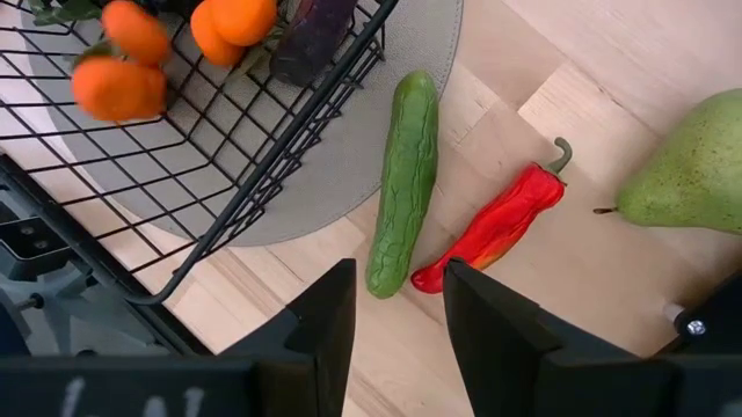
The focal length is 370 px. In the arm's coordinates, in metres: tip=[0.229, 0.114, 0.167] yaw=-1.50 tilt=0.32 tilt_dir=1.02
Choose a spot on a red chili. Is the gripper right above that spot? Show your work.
Red chili: at (499, 226)
Spot straight below the gripper: (451, 191)
Gap right in the picture ≈ 0.034 m
Gap up in the picture ≈ -0.017 m
Picture right, in the arm's axes = (cos(yaw), sin(yaw)) = (cos(-1.50), sin(-1.50)) = (0.071, -0.997)
Picture up, in the arm's axes = (-sin(yaw), cos(yaw)) = (0.997, 0.071)
Move = gap right × picture right + gap up × picture up = 0.034 × (0.071, -0.997) + (-0.017) × (0.997, 0.071) = (-0.015, -0.035) m
Target = tip + move = (0.229, 0.114) + (-0.015, -0.035) = (0.214, 0.079) m
Length of the move = √((-0.015)² + (-0.035)²) = 0.038 m
Lined up (within 0.02 m)? 0.038 ≥ 0.02, so no
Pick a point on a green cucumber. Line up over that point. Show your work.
Green cucumber: at (402, 178)
Spot straight below the gripper: (451, 191)
Gap right in the picture ≈ -0.030 m
Gap up in the picture ≈ 0.012 m
Picture right, in the arm's axes = (cos(yaw), sin(yaw)) = (cos(-1.50), sin(-1.50)) = (0.071, -0.997)
Picture up, in the arm's axes = (-sin(yaw), cos(yaw)) = (0.997, 0.071)
Move = gap right × picture right + gap up × picture up = -0.030 × (0.071, -0.997) + 0.012 × (0.997, 0.071) = (0.010, 0.031) m
Target = tip + move = (0.229, 0.114) + (0.010, 0.031) = (0.239, 0.145) m
Length of the move = √(0.010² + 0.031²) = 0.033 m
Lined up before the move (within 0.02 m)? 0.033 ≥ 0.02, so no
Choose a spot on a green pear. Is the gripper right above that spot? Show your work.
Green pear: at (684, 168)
Spot straight below the gripper: (451, 191)
Gap right in the picture ≈ 0.128 m
Gap up in the picture ≈ 0.024 m
Picture right, in the arm's axes = (cos(yaw), sin(yaw)) = (cos(-1.50), sin(-1.50)) = (0.071, -0.997)
Picture up, in the arm's axes = (-sin(yaw), cos(yaw)) = (0.997, 0.071)
Move = gap right × picture right + gap up × picture up = 0.128 × (0.071, -0.997) + 0.024 × (0.997, 0.071) = (0.033, -0.126) m
Target = tip + move = (0.229, 0.114) + (0.033, -0.126) = (0.262, -0.012) m
Length of the move = √(0.033² + (-0.126)²) = 0.130 m
Lined up (within 0.02 m)? 0.130 ≥ 0.02, so no
